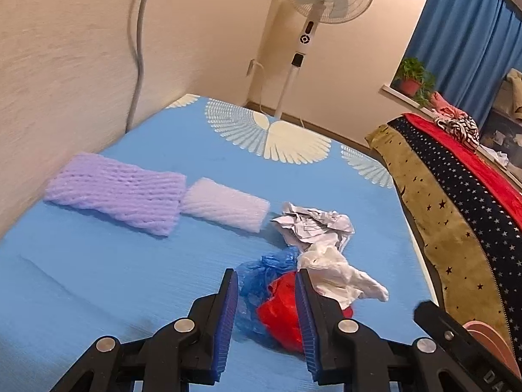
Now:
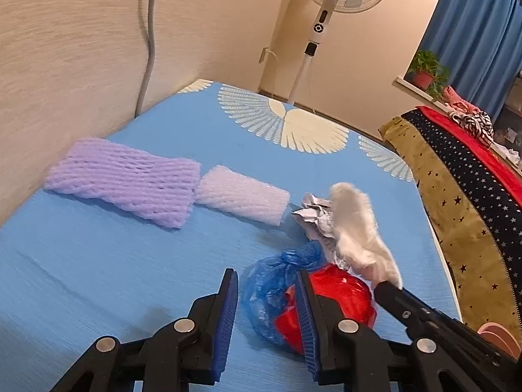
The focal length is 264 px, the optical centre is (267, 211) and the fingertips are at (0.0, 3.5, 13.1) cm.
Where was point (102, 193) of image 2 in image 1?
[96, 204]
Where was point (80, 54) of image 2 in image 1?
[72, 74]
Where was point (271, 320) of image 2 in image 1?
[255, 320]
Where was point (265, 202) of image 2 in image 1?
[245, 211]
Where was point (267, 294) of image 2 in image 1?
[248, 294]
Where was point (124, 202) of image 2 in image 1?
[117, 213]
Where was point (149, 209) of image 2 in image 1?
[139, 218]
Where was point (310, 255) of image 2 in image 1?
[288, 259]
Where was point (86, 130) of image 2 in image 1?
[80, 144]
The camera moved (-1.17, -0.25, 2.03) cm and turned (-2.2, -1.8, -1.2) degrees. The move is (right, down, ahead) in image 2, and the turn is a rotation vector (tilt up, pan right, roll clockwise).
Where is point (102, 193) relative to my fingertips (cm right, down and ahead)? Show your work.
In image 1: (96, 204)
Lens distortion: too large to triangulate
Depth ≈ 19.2 cm
Right of the camera ≈ -14.1 cm
Down from the camera ≈ -1.5 cm
From the fingertips = (right, down, depth) - fingertips = (-14.1, -1.5, 19.2) - (0.0, 3.5, 13.1) = (-14.1, -5.0, 6.1) cm
Would closing now pinch that exact spot? no
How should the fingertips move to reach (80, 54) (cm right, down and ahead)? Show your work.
In image 1: (72, 74)
Lens distortion: too large to triangulate
Depth ≈ 16.6 cm
Right of the camera ≈ -17.6 cm
Down from the camera ≈ -14.7 cm
From the fingertips = (right, down, depth) - fingertips = (-17.6, -14.7, 16.6) - (0.0, 3.5, 13.1) = (-17.6, -18.2, 3.5) cm
Would closing now pinch that exact spot? no
